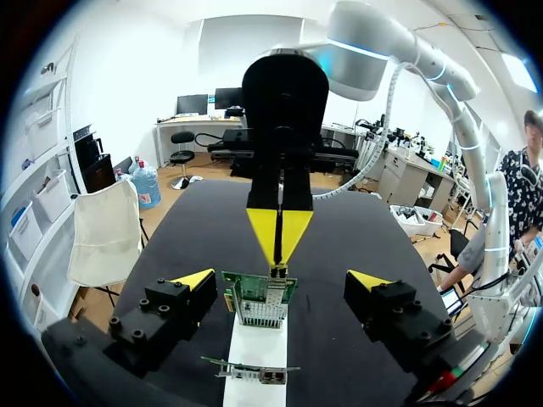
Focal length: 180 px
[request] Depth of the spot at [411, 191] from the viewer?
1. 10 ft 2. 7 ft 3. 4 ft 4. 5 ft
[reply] 4. 5 ft
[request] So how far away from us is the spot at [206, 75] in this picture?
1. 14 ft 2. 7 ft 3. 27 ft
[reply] 2. 7 ft
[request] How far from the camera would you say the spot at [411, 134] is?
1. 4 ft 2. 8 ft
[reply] 2. 8 ft
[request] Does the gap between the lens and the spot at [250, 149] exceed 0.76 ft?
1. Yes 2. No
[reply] 2. No
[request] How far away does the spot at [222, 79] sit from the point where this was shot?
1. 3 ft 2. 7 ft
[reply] 2. 7 ft
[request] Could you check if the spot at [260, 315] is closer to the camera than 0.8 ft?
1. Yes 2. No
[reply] 1. Yes
